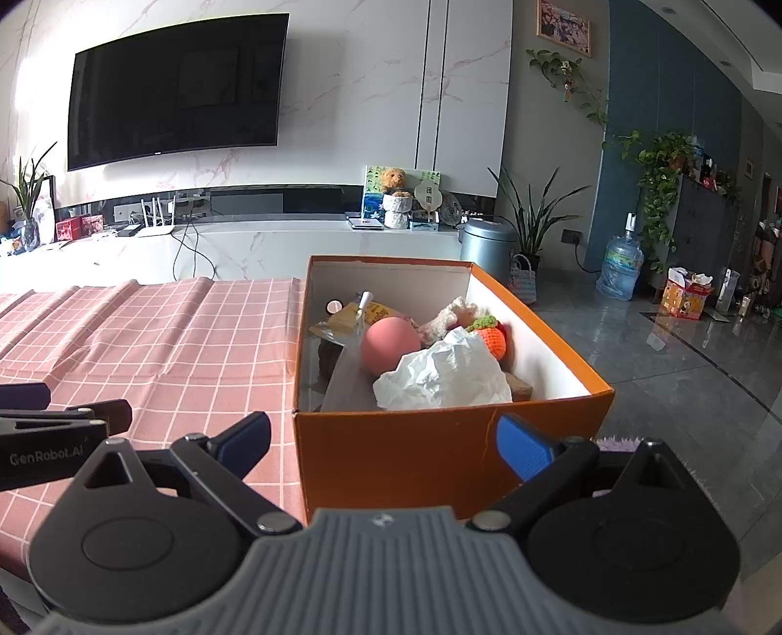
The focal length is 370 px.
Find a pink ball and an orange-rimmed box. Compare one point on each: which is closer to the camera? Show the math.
Pink ball: pixel (389, 338), depth: about 30.1 cm
Orange-rimmed box: pixel (414, 457), depth: about 20.5 cm
Comparison: 20.5 < 30.1
Closer: orange-rimmed box
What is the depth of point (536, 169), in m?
1.862
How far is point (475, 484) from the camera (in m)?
0.228
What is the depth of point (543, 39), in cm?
148.6
